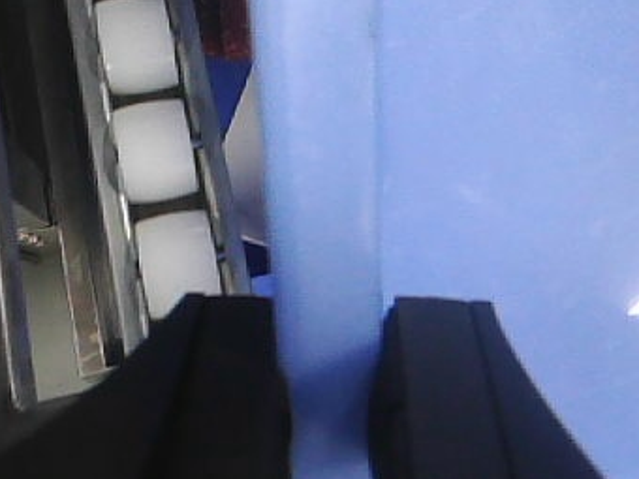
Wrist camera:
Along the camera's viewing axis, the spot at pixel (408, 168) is 6.9 in out.
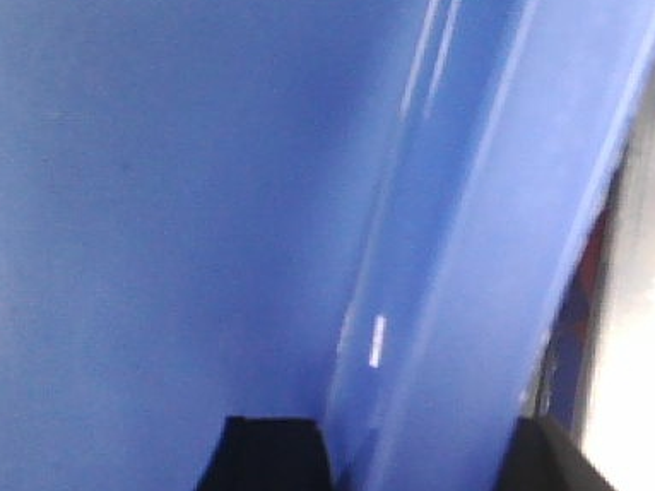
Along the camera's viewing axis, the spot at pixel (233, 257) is 6.3 in out.
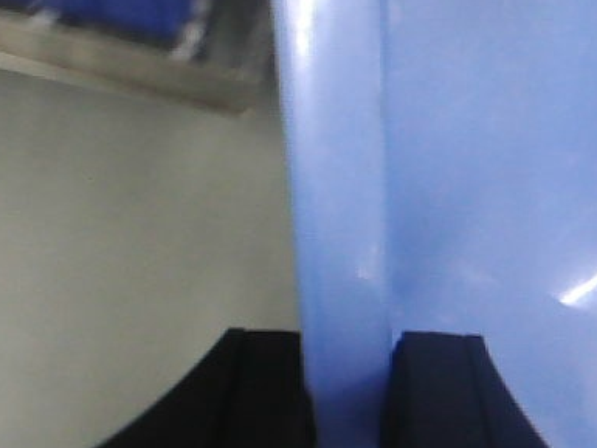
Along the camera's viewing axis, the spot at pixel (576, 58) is 5.3 in out.
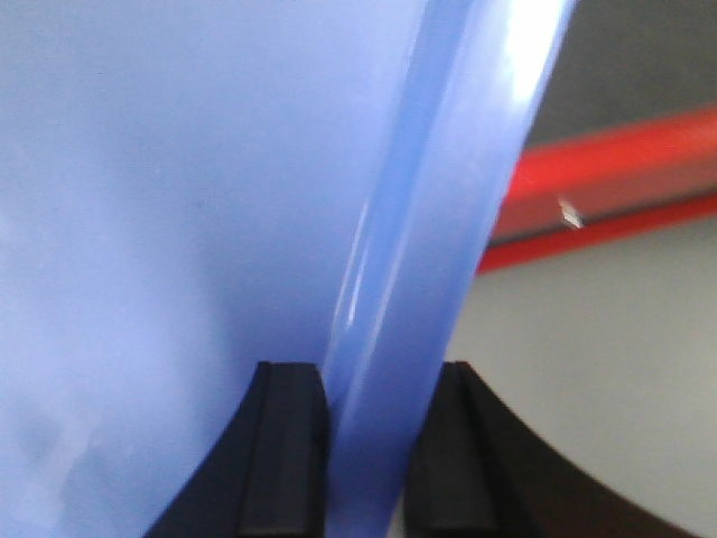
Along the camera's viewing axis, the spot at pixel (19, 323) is 5.5 in out.
